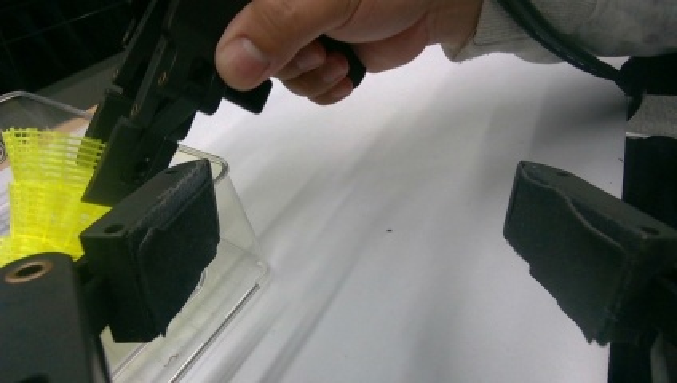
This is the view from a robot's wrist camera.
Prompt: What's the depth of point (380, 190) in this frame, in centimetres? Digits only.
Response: 23.9

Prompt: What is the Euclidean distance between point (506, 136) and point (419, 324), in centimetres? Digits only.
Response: 17.0

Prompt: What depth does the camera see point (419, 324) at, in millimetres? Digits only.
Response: 165

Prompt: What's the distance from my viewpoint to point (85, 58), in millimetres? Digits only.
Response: 1556

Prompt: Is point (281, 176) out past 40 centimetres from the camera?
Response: no

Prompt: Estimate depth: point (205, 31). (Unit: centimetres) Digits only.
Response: 12.0

